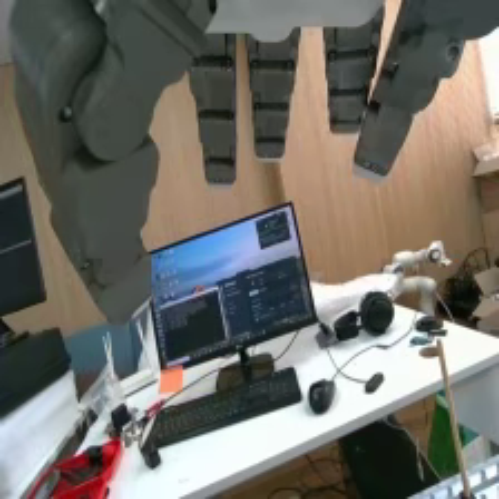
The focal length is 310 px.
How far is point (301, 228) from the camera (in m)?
2.66
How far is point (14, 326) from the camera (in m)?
2.59
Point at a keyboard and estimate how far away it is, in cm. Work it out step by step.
Pixel: (281, 388)
Edge pixels: (153, 431), (297, 384)
Size in pixels = sqrt((297 - 153)^2 + (431 - 384)^2) = 151 px
Physical size: about 42.5 cm
Distance from the camera = focal length * physical size / size in pixels = 310 * 42.5 / 151 = 87.3 cm
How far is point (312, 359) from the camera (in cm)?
101.6
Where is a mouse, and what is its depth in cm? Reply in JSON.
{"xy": [321, 393], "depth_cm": 75.7}
